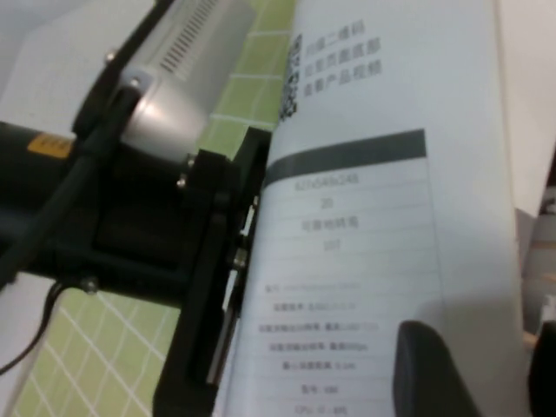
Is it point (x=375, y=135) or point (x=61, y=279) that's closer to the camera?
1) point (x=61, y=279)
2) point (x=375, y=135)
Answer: 2
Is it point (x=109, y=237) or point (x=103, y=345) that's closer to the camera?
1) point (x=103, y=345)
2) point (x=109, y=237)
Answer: 2
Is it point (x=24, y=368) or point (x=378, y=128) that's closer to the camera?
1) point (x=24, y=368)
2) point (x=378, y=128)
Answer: 2
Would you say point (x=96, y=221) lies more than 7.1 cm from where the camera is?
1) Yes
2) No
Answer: 1
